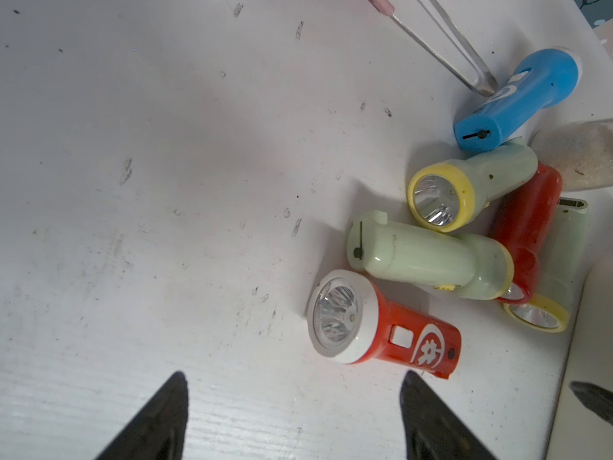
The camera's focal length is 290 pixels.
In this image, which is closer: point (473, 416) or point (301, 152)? point (301, 152)
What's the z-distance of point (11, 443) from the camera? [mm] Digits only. 126
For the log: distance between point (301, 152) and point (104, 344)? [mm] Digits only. 145
